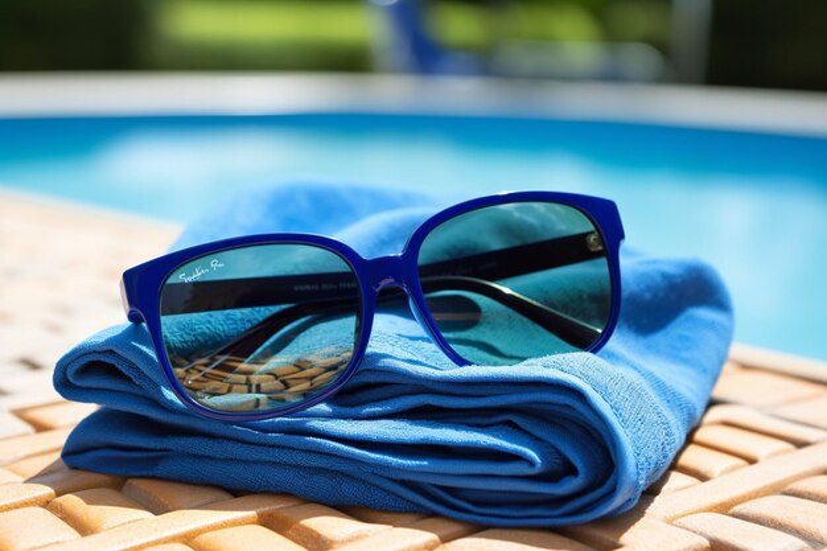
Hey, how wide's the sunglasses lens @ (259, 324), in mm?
57 millimetres
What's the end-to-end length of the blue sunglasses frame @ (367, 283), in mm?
142 millimetres
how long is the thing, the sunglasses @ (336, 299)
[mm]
137 millimetres
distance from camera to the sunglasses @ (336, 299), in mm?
499 millimetres
